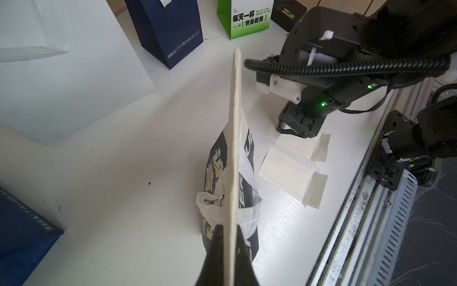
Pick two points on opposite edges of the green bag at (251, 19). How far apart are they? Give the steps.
Actual size ≈ 13.5 cm
Edge pixels: (220, 19), (270, 19)
Size in the image = 270 − 220 = 50 px
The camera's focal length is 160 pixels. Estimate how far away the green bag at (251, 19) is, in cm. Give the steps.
Distance from the camera = focal length × actual size / size in the image = 160 × 13.5 / 50 = 43.2 cm
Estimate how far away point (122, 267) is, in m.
0.27
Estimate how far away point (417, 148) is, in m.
0.33
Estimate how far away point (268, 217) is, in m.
0.31
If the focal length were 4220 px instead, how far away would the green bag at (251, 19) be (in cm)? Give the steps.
Distance from the camera = focal length × actual size / size in the image = 4220 × 13.5 / 50 = 1139.4 cm
